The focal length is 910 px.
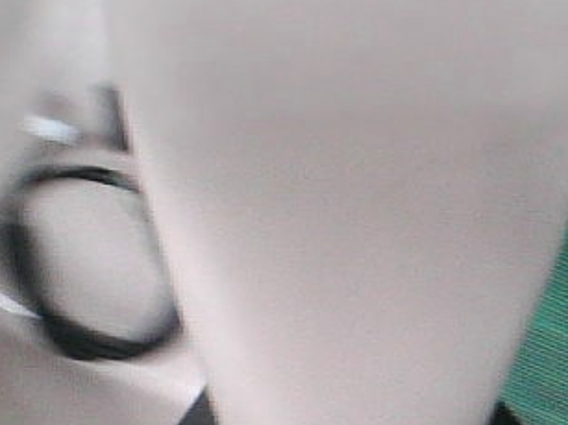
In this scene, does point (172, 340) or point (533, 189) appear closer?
point (533, 189)

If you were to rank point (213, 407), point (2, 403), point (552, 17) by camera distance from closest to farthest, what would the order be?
point (552, 17), point (213, 407), point (2, 403)

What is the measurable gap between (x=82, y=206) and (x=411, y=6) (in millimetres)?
171

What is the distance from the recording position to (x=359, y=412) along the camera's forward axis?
80 millimetres

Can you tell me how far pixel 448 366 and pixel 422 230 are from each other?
0.015m

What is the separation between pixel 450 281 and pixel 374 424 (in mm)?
15

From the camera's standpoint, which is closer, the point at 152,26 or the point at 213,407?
the point at 152,26

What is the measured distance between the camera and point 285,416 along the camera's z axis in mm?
81

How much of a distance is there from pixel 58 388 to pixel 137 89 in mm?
155

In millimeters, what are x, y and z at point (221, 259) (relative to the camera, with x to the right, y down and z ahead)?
(-5, 4, 79)

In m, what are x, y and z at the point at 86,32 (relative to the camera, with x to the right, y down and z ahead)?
(-0.047, -0.043, 0.221)

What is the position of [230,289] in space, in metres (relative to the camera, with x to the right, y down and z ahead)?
(-0.005, 0.007, 0.079)

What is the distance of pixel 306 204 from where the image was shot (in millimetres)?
75

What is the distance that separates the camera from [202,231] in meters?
0.079

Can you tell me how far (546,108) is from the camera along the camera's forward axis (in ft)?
0.252

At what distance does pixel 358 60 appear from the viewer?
0.071 meters

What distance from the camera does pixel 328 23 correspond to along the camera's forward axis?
71mm

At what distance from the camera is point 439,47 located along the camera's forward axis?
0.232ft

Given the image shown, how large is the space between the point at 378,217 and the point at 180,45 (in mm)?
21

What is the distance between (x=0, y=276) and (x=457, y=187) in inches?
6.83

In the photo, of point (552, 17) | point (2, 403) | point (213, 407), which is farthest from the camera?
point (2, 403)

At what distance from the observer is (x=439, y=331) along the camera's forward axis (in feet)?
0.258

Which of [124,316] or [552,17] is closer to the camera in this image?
[552,17]
